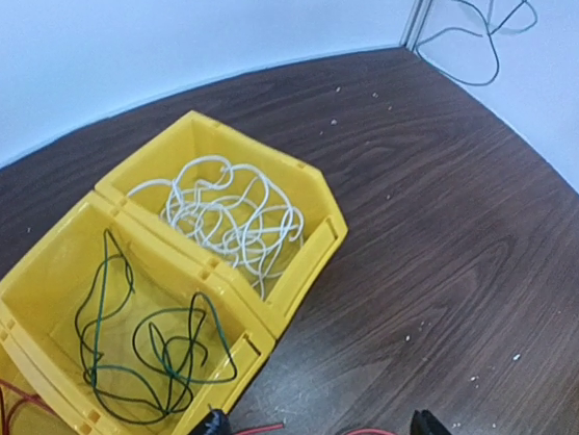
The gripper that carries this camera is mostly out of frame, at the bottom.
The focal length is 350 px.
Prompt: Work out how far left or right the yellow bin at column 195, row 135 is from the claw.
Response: Taken left-right from the claw, the yellow bin at column 195, row 135 is located 0.116 metres to the left.

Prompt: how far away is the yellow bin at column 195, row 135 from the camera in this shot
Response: The depth at the yellow bin at column 195, row 135 is 0.304 metres.

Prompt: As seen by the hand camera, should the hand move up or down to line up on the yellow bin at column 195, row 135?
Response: As shown by the wrist cam, the gripper reaches the yellow bin at column 195, row 135 in aim by moving up.

